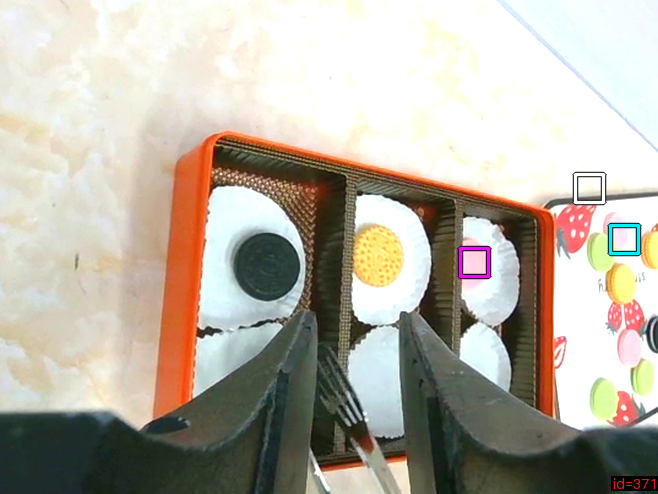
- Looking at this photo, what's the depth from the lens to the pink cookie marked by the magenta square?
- 47.1 centimetres
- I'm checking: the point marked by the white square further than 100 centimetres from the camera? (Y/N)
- N
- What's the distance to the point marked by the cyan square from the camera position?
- 61.9 centimetres
